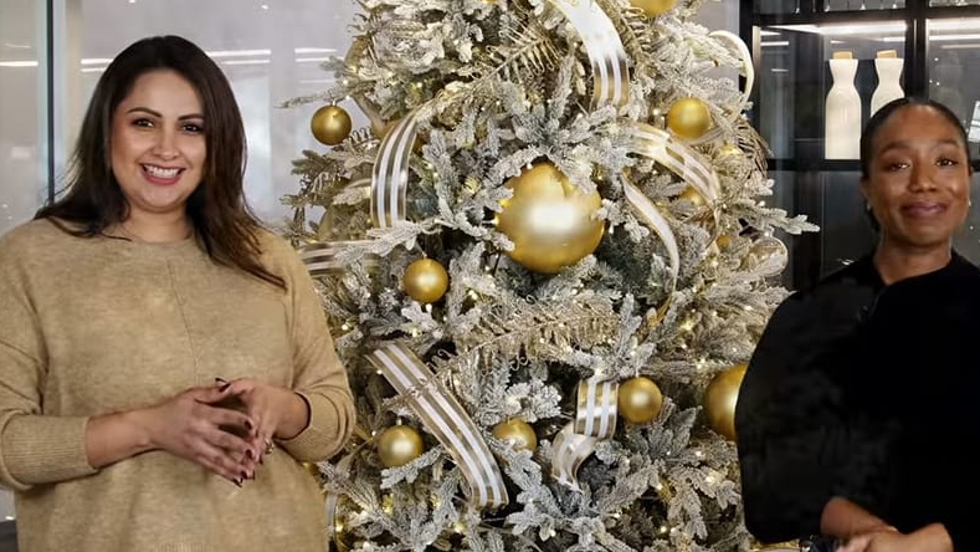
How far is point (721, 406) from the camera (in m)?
2.381
